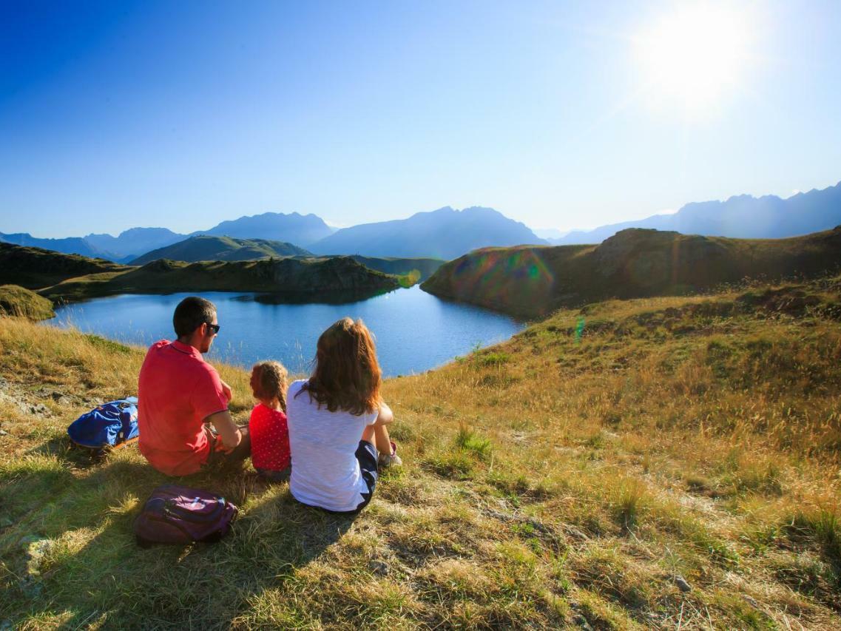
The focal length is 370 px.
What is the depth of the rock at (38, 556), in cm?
299.6
